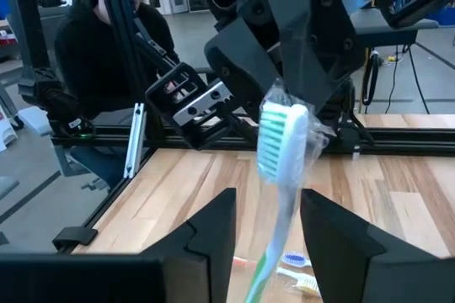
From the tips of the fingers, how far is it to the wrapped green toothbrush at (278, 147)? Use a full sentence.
The gap between the jaw tips and the wrapped green toothbrush at (278, 147) is about 2.9 cm.

